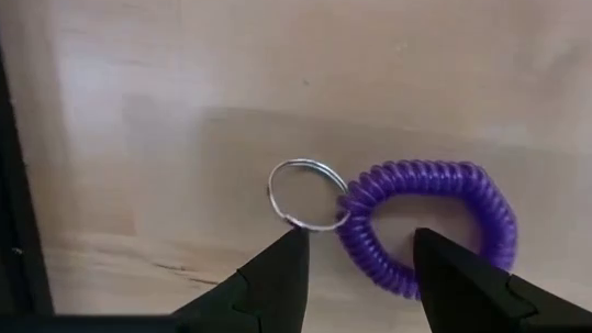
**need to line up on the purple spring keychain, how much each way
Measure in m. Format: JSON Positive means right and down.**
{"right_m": 0.024, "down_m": -0.022}

